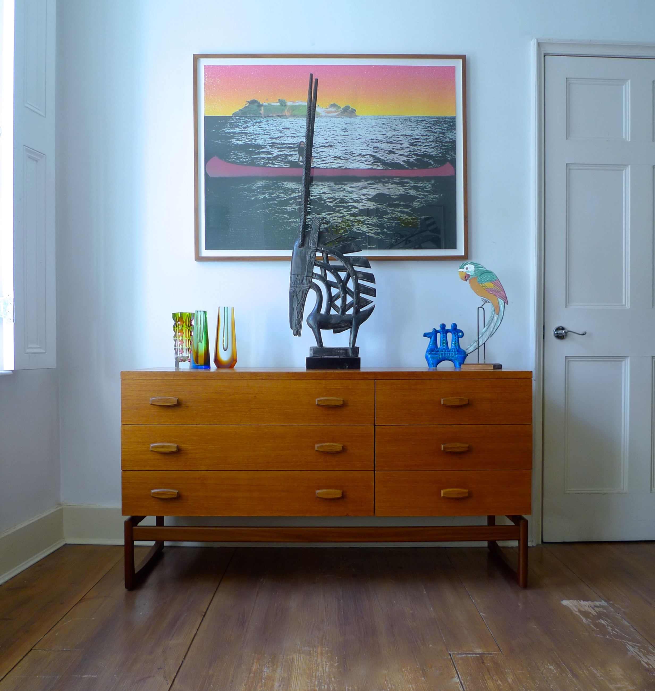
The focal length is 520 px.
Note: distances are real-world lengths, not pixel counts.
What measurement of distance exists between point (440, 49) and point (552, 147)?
675mm

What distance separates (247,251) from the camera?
91.8 inches

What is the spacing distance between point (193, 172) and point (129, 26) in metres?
0.72

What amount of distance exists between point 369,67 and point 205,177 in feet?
2.92

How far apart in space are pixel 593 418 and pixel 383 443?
3.74 ft

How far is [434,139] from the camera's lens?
2334mm

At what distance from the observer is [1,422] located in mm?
2018

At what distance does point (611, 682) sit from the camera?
1.35 meters

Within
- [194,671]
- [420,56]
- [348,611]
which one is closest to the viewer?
[194,671]

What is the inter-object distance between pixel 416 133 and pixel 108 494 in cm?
216

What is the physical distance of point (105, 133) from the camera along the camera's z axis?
2.34 metres

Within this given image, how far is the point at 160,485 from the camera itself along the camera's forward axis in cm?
186

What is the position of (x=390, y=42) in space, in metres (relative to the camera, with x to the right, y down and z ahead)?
(0.29, -1.37, 2.33)

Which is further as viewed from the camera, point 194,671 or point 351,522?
point 351,522

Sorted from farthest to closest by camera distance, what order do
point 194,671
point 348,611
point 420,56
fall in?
point 420,56 → point 348,611 → point 194,671

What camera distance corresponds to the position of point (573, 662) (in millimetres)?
1436

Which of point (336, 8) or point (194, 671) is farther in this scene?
point (336, 8)

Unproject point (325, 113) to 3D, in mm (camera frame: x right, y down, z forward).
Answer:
(-10, -1047, 2326)

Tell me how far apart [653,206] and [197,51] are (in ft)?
7.22

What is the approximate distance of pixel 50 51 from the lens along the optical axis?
2.26m

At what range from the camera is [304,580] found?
1966 mm

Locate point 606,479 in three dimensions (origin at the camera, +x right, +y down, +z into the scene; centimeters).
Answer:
(128, 61, 236)

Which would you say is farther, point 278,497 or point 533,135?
point 533,135
